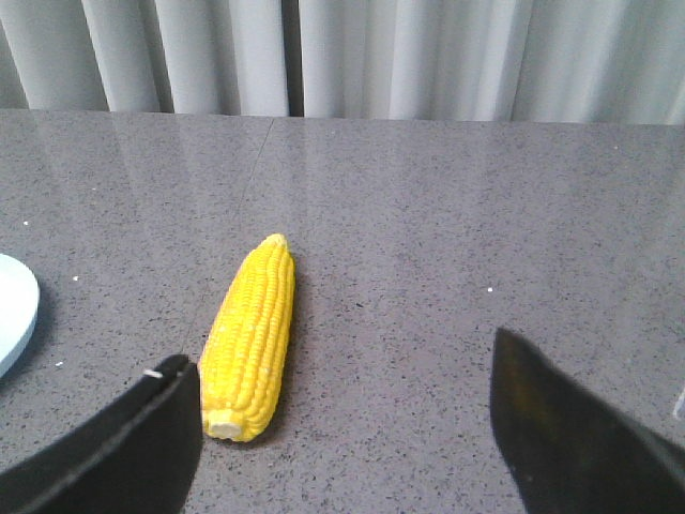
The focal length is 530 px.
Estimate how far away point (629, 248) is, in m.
0.47
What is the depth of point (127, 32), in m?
0.67
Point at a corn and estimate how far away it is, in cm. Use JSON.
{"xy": [243, 356], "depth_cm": 30.8}
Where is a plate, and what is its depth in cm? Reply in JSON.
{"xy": [19, 293], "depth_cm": 39.6}
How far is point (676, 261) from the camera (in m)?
0.45
